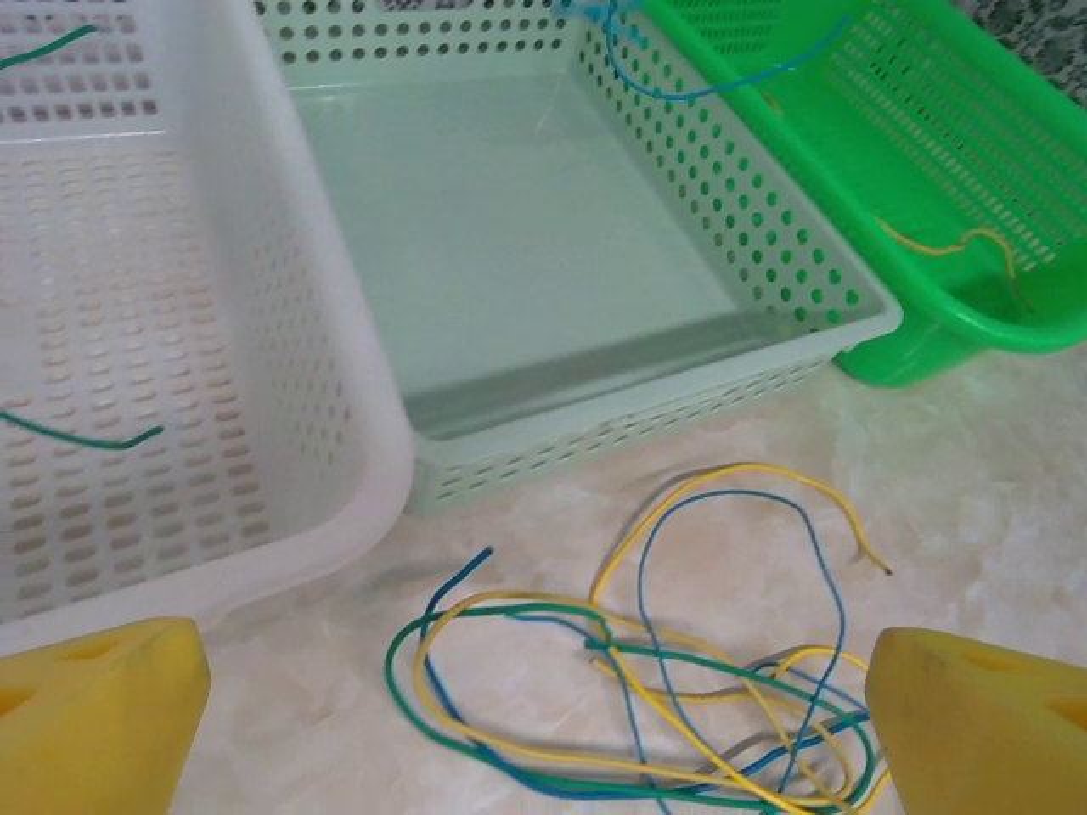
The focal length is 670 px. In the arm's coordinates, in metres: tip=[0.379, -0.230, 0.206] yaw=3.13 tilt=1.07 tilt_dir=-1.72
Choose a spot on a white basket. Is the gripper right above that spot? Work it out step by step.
White basket: pixel (257, 340)
Going straight down, the gripper lands at: (411, 785)
Offset right in the picture ≈ -0.091 m
Offset up in the picture ≈ 0.174 m
Picture right, in the arm's axes = (cos(yaw), sin(yaw)) = (cos(3.13), sin(3.13)) = (-1.000, 0.012)
Picture up, in the arm's axes = (-sin(yaw), cos(yaw)) = (-0.012, -1.000)
Move = offset right × picture right + offset up × picture up = -0.091 × (-1.000, 0.012) + 0.174 × (-0.012, -1.000) = (0.089, -0.175) m
Target = tip + move = (0.379, -0.230) + (0.089, -0.175) = (0.468, -0.405) m
Distance to move = √(0.089² + (-0.175)²) = 0.196 m
Lined up (within 0.02 m)? 0.196 ≥ 0.02, so no
